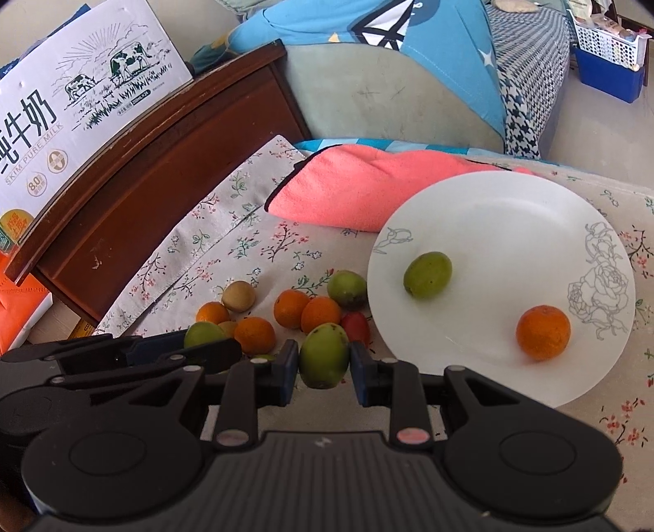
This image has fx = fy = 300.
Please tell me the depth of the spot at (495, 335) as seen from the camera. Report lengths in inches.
Roughly 6.7 in from the viewpoint.
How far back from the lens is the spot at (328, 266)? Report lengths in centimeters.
About 27.0 cm from the camera.
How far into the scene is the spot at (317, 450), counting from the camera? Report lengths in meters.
Around 0.053 m.
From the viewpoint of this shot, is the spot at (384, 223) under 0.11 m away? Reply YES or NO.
NO
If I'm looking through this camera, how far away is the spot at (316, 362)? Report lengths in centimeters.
About 13.2 cm from the camera.
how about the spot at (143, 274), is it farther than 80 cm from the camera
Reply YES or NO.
NO
